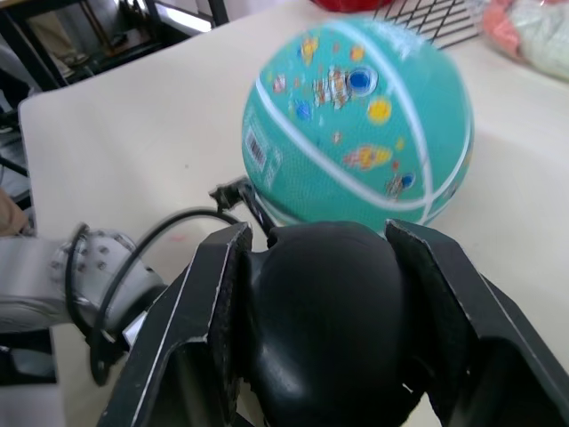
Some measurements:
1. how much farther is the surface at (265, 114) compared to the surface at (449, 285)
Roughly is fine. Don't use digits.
six inches
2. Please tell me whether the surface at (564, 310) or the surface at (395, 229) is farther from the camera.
the surface at (564, 310)
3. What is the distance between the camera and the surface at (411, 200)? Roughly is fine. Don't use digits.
eight inches
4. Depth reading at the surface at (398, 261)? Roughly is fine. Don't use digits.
three inches
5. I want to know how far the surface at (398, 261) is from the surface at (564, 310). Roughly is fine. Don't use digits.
nine inches
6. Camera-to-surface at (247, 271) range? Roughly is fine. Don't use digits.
three inches
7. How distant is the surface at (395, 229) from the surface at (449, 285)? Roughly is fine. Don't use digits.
one inch
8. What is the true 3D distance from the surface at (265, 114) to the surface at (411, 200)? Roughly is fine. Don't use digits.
four inches
